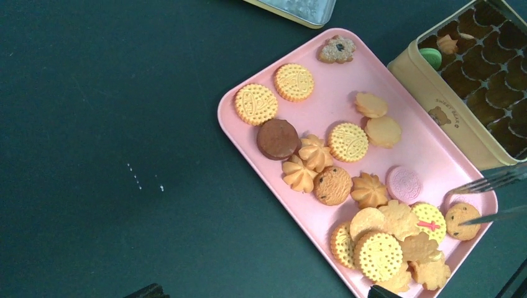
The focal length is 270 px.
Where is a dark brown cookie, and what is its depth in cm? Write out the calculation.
Location: (279, 143)
Opposite edges: (262, 125), (292, 154)
Size in pixels = √((292 − 262)² + (154 − 125)²) = 42 px
Physical size ≈ 4.4 cm
Depth = focal length × physical size ÷ size in pixels = 270 × 4.4 ÷ 42 = 28.3 cm
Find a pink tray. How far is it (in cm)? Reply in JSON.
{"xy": [425, 151], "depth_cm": 33.3}
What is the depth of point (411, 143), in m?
0.333
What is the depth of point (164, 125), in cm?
28.6
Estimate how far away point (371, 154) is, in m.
0.318
